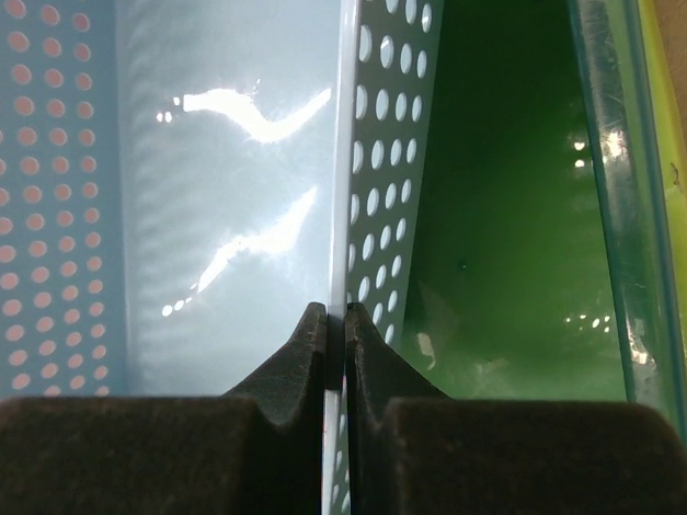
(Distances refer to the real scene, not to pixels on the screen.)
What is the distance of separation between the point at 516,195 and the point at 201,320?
183 mm

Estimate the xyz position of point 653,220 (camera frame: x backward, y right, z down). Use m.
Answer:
(-0.127, 0.083, -0.010)

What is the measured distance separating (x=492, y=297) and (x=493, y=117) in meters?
0.096

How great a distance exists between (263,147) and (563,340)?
0.180 m

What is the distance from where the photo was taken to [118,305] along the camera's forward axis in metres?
0.283

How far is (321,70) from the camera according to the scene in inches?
8.40

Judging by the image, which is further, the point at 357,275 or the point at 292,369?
the point at 357,275

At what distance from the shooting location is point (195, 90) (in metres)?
0.243

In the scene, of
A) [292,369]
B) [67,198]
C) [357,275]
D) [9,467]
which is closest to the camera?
[9,467]

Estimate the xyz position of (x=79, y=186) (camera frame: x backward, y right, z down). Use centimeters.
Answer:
(-25.6, -14.3, -3.8)

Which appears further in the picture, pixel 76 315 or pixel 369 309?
pixel 76 315

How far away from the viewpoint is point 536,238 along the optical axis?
23.9cm

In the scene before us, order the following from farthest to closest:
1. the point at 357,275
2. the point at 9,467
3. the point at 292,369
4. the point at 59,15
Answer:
the point at 59,15 > the point at 357,275 > the point at 292,369 > the point at 9,467

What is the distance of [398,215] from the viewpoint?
0.172m

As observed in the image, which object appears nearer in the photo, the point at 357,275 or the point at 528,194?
the point at 357,275

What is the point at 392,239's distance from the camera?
0.561 feet

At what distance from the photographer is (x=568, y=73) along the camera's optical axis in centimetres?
20.7

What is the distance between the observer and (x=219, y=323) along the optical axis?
0.869 ft

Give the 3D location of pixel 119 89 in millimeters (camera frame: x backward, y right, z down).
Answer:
(-263, -124, -93)

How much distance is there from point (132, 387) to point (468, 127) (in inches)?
9.99

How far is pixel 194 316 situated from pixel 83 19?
0.538 feet

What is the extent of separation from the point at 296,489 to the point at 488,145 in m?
0.220

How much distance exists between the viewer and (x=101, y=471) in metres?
0.032
